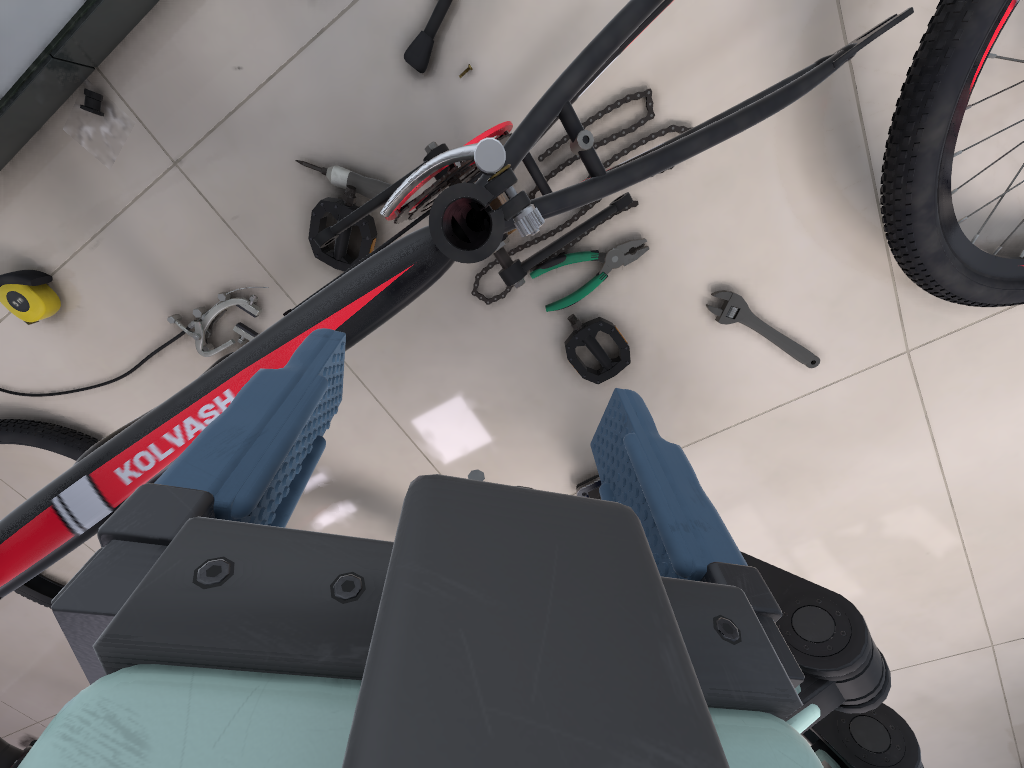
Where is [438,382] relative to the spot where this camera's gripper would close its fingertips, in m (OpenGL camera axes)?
(-0.114, 0.006, -0.582)

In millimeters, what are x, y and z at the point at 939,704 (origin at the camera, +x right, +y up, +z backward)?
(1023, -767, -1036)

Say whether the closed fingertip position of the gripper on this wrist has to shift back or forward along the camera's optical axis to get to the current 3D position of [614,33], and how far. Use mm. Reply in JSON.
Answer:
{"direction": "forward", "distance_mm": 154}

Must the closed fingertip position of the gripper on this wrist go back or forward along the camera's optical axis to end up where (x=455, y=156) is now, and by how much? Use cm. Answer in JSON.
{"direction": "forward", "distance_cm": 7.1}

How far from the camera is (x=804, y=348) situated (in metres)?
0.67

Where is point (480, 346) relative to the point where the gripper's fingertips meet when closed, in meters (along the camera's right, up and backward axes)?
(-0.040, 0.065, -0.550)

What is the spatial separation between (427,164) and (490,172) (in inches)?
1.32

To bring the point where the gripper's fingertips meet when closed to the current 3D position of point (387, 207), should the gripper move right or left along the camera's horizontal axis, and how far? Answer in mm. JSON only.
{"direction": "left", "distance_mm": 56}

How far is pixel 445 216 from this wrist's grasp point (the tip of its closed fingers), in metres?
0.14

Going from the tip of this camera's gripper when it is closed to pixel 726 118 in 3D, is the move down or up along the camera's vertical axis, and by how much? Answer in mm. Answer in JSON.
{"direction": "up", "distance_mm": 221}

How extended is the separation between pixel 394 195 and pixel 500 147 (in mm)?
62

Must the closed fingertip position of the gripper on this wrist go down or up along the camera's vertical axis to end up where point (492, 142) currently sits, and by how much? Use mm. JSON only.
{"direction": "up", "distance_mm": 130}

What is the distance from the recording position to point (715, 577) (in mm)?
93

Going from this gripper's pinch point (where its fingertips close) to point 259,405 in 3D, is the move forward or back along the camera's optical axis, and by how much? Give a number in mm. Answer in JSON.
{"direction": "back", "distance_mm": 55}

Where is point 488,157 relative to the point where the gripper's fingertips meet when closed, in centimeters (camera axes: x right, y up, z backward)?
(-0.1, 12.3, -7.1)

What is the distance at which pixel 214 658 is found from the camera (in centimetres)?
5.1

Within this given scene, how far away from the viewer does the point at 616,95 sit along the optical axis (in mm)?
551

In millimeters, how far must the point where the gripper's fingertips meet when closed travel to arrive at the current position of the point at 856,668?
455

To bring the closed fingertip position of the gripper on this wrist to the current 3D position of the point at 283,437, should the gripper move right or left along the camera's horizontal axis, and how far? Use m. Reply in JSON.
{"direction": "left", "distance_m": 0.040}
